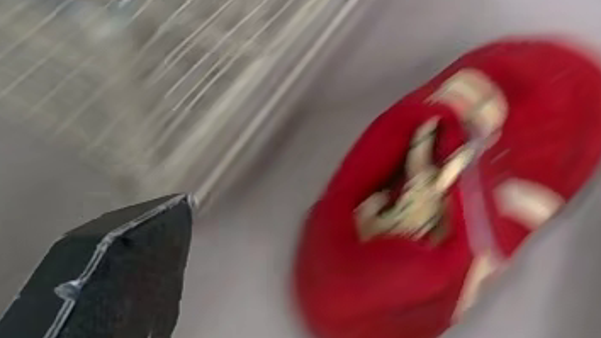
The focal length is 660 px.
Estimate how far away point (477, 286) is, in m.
0.213
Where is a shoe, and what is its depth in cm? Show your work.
Pixel: (486, 150)
Edges: (373, 121), (513, 252)
Size in the image = √((513 - 373)² + (252 - 121)²) = 192 px
Real size ≈ 6.5 cm
Distance = focal length · real size / size in the image = 660 · 6.5 / 192 = 22.3 cm
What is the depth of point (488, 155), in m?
0.217
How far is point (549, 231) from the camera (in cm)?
25.0
